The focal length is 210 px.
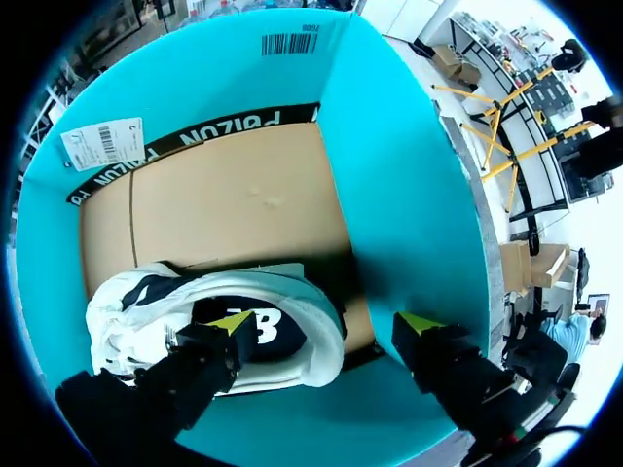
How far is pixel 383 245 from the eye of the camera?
15.1 cm

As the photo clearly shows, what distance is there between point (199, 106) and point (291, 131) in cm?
11.2

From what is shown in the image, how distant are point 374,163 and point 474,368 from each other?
131mm

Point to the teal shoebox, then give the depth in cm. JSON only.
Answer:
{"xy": [409, 186], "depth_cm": 10.5}

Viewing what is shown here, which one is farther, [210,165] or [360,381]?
[210,165]

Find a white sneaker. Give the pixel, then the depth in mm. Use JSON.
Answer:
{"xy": [210, 315], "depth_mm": 129}

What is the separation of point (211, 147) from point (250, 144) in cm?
4.8

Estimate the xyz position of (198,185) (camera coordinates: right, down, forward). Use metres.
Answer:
(-0.139, -0.059, 0.186)

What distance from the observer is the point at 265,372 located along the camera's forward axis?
11.3 cm

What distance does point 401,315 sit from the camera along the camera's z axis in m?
0.10

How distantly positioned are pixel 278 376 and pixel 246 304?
0.193 ft

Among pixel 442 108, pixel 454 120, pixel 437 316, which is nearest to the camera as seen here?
pixel 437 316

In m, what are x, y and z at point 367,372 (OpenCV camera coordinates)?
(0.038, 0.123, 0.159)

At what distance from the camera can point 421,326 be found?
0.267ft

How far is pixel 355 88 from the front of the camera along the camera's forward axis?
11.8cm

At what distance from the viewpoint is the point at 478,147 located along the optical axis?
140.9cm

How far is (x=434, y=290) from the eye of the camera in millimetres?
102

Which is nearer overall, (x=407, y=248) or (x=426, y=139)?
(x=426, y=139)

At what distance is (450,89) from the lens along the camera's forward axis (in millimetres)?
1338
